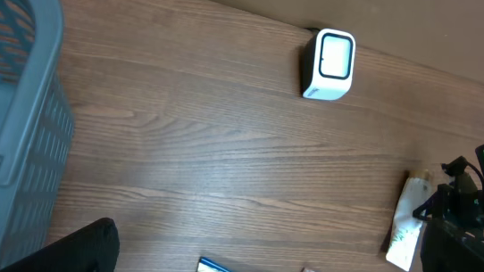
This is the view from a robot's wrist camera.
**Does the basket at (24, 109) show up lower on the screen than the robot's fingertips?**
No.

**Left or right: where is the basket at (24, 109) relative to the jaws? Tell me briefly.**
Left, as far as I can tell.

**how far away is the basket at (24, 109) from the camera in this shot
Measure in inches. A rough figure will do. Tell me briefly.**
Around 8 inches.

